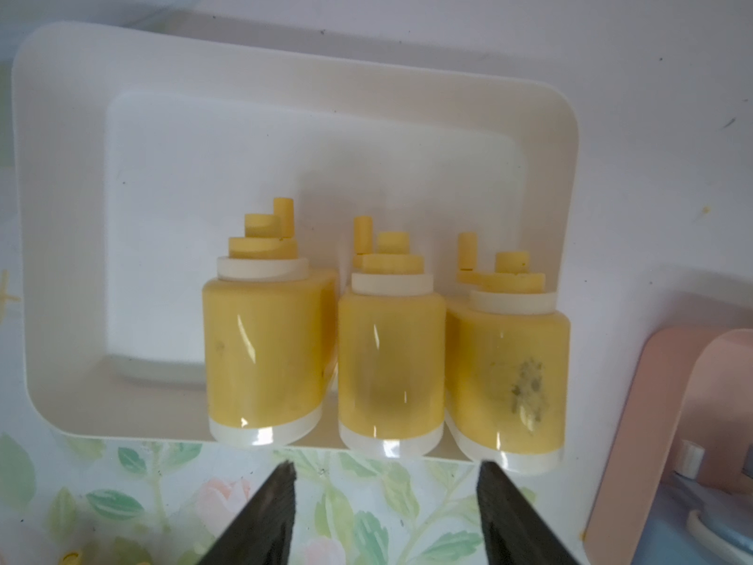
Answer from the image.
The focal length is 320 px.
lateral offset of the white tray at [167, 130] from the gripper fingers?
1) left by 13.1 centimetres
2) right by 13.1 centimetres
1)
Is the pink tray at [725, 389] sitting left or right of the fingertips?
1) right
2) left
1)
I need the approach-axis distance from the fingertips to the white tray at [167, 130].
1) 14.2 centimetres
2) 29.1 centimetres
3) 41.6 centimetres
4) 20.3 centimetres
1)
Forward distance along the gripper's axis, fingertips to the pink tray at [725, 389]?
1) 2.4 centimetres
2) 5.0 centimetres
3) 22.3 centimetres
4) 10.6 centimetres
4)
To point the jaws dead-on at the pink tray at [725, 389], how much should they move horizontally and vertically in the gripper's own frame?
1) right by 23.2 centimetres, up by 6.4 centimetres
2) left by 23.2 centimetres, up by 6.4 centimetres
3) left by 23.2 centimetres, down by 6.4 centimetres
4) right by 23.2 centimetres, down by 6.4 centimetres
4)
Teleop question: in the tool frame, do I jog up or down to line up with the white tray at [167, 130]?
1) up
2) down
1)
